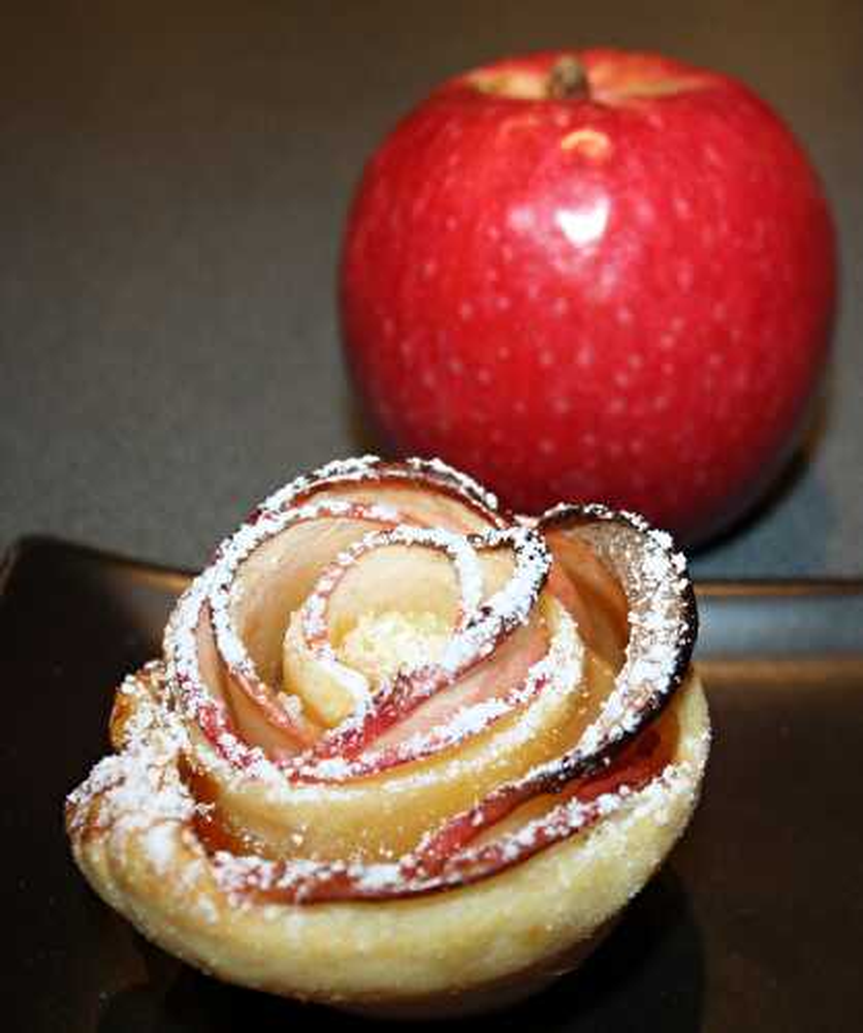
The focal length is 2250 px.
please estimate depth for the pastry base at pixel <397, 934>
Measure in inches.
Approximately 10.4 in

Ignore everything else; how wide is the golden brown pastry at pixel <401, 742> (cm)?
Approximately 8.0 cm

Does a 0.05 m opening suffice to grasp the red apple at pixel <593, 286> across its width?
No

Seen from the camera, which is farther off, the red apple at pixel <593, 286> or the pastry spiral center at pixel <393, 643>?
The red apple

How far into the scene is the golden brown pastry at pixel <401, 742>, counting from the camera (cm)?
Approximately 27.2 cm

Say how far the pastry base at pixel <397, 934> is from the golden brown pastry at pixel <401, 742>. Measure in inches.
Approximately 0.9 in

